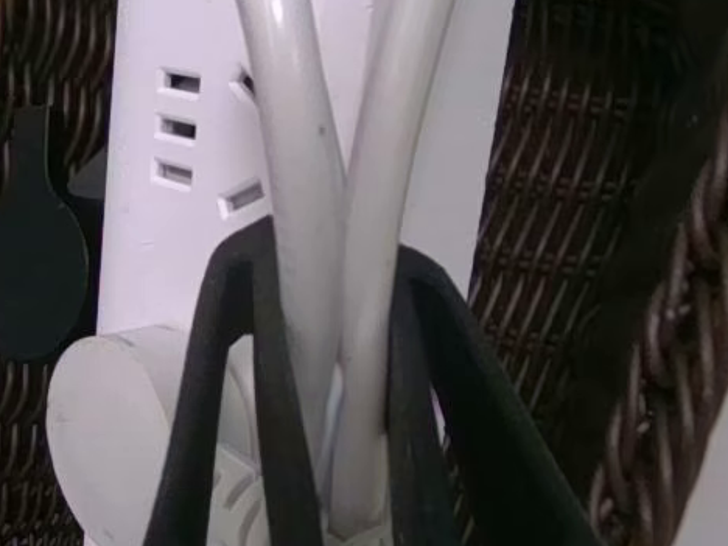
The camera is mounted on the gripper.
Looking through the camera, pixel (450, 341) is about 6 in away.
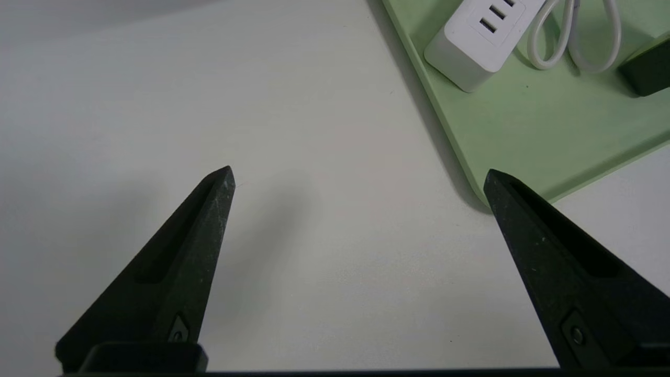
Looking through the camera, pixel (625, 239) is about 10 in away.
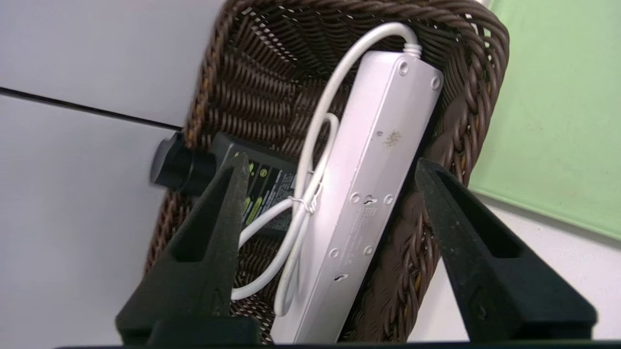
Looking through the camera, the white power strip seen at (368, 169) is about 8 in away.
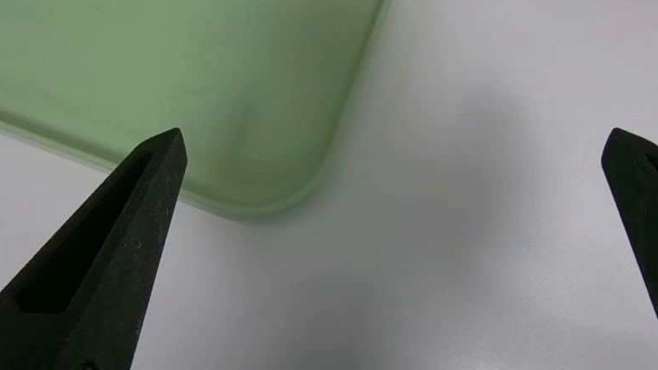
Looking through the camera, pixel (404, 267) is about 8 in away.
